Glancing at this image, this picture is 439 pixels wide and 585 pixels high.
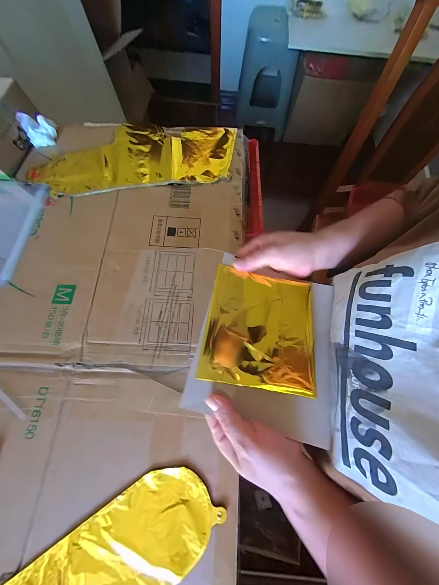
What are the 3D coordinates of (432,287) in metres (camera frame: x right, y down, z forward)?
(0.172, -0.004, 0.156)

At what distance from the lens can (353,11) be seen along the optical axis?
119.5cm

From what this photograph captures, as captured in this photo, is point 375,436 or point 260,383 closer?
point 375,436

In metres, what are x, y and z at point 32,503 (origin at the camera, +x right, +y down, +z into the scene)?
(-0.232, 0.262, 0.240)

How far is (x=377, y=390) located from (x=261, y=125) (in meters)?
2.021

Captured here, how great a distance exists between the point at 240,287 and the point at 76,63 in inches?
53.10

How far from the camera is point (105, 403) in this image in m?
0.274

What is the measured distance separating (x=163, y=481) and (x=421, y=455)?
27.1 cm

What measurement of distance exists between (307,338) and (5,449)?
0.426 metres

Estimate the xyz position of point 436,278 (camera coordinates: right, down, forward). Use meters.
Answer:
(0.173, -0.011, 0.154)

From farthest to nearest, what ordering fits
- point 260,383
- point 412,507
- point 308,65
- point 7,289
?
point 308,65 > point 7,289 > point 260,383 > point 412,507

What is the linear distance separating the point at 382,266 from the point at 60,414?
1.452 feet

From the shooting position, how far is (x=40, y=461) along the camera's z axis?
0.839 feet

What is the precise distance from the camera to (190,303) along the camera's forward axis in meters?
0.323

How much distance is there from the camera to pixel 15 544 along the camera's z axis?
0.231 meters

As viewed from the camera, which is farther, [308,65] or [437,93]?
[308,65]

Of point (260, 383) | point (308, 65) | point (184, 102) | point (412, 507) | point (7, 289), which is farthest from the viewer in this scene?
point (184, 102)

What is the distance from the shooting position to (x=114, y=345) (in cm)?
29.8

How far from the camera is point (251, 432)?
0.187 metres

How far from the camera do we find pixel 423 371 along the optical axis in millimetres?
149

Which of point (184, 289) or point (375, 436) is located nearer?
point (375, 436)

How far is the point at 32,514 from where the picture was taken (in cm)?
23.7

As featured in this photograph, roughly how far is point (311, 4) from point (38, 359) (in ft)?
7.103
